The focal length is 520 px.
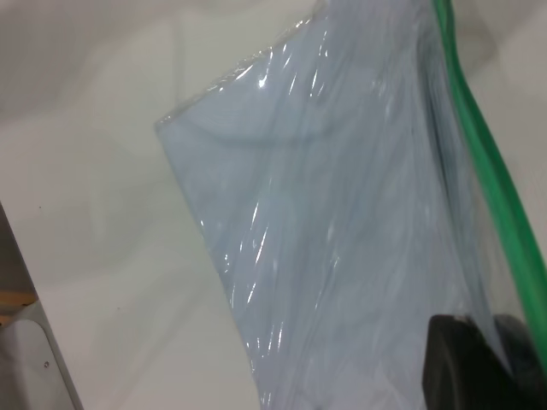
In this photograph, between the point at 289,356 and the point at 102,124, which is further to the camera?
the point at 102,124

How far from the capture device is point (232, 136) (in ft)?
1.201

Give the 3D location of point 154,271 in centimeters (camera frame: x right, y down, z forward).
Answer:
(-8.2, 4.5, 37.4)

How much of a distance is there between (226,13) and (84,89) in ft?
0.442

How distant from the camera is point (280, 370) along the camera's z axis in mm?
321

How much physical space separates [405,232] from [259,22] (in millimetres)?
187

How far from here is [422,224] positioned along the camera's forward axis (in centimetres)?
30.4

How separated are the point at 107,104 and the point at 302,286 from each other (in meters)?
0.221

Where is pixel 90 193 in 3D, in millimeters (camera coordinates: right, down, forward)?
(-140, -12, 409)

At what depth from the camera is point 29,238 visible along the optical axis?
42.3 centimetres

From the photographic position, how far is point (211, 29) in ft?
1.295

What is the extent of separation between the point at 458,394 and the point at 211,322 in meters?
0.275

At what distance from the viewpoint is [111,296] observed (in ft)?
1.259

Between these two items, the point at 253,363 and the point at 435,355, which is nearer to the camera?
the point at 435,355

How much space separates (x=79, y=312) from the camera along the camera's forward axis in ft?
1.284

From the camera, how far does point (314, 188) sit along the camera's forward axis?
33.6cm

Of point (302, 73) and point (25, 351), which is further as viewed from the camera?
point (25, 351)

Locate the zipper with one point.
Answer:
(496, 196)
